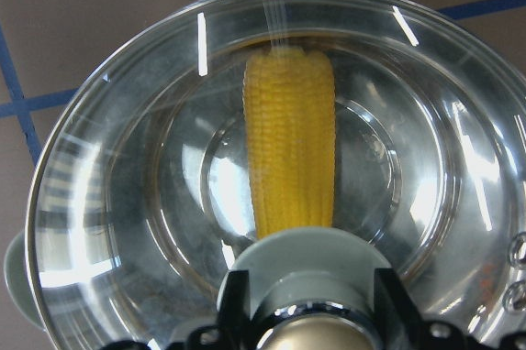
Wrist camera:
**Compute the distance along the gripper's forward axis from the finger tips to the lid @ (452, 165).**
10.4cm.

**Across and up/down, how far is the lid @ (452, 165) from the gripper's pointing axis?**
Right: 9.4cm and up: 3.1cm.

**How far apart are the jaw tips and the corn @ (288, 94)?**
10.0cm.

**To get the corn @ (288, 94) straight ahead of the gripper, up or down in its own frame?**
Up.

